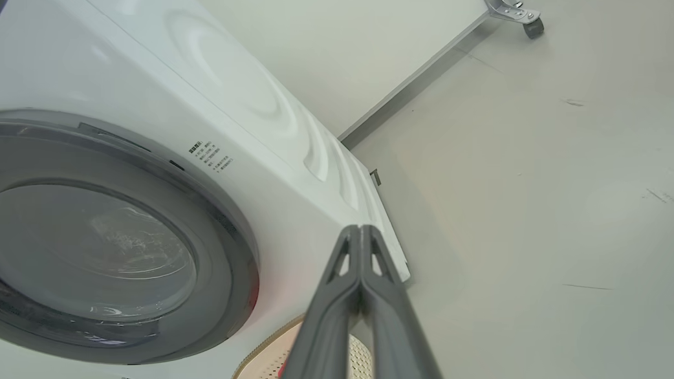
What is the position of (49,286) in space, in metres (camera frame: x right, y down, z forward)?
(-0.474, 0.158, 0.497)

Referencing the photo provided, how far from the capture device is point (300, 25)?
0.86 metres

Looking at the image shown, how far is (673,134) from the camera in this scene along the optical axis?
421mm

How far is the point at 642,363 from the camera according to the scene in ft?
0.98

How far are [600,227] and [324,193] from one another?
0.41 meters

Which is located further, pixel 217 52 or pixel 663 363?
pixel 217 52

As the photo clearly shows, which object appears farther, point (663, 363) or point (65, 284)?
point (65, 284)

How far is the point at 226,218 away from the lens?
42.2cm

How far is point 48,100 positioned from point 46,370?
1133mm

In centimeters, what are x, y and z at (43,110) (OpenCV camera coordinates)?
(-32.4, -8.7, 35.5)

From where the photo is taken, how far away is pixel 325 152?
726 mm

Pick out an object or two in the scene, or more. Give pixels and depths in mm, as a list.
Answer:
- door (95,244): 483 mm

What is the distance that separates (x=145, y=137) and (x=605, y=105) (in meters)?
0.71

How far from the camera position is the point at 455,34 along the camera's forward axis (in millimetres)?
918

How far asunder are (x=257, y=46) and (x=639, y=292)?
0.92 metres

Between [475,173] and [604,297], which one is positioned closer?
[604,297]

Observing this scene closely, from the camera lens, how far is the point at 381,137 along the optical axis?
1125 millimetres

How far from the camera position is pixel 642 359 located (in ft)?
0.99
